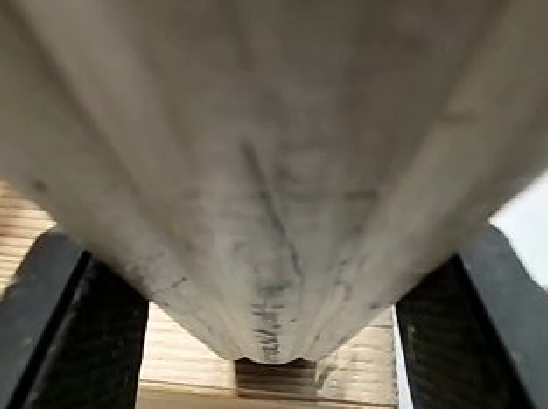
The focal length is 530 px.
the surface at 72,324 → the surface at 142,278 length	12 mm.
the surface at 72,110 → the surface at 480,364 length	52 mm.
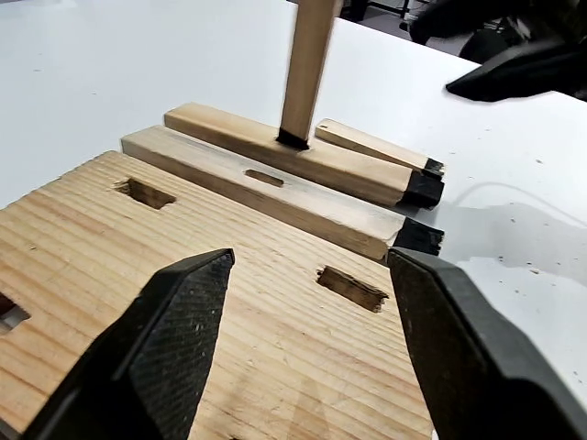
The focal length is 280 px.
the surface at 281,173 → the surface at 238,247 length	76 mm.
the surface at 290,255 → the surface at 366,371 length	71 mm.
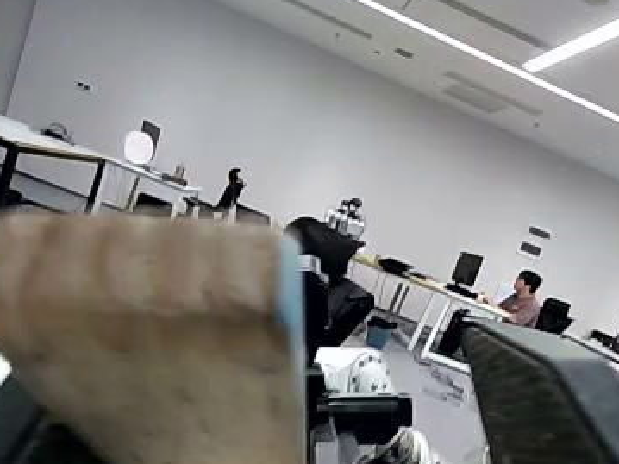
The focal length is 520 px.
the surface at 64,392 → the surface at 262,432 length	25 mm.
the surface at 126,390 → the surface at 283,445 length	24 mm.
